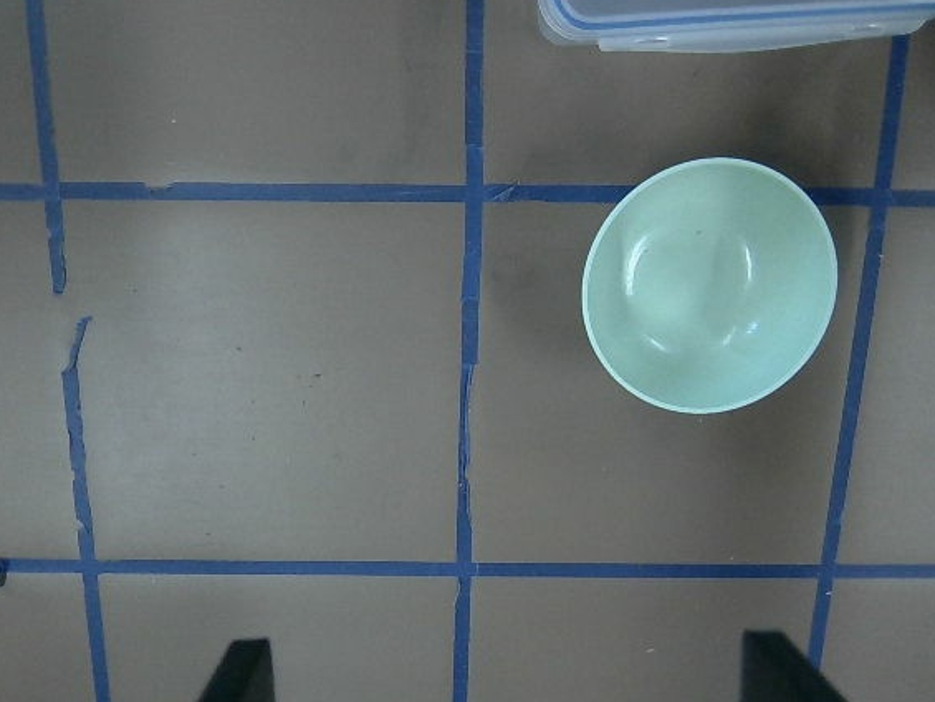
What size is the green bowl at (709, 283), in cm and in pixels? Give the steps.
Real size ~ 13.4 cm
Opposite edges: (583, 286), (836, 286)
Apparent size = 836 - 583 = 253 px
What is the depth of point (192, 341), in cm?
46.9
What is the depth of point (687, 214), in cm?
44.7
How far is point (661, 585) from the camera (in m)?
0.510
